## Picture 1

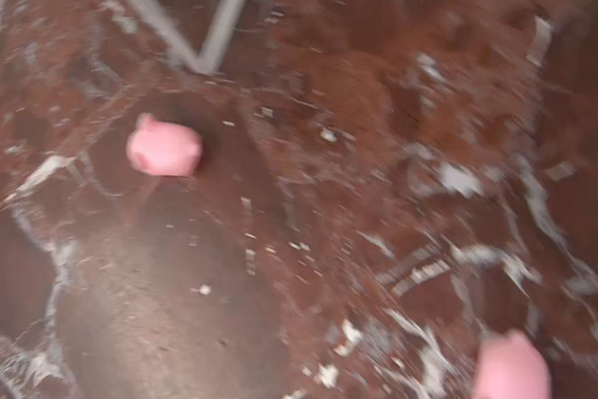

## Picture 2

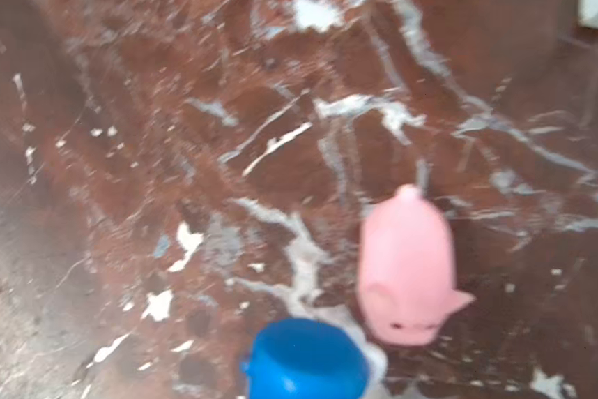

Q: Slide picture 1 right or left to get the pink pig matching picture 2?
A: Right.
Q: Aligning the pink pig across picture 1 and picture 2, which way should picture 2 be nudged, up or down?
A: Up.
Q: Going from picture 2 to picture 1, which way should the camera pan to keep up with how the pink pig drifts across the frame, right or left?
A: Left.
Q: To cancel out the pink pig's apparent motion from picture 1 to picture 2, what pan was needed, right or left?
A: Right.
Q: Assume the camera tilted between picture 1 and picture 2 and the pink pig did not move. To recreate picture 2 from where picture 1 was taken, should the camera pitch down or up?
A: Up.
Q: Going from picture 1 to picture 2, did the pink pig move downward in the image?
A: Yes.
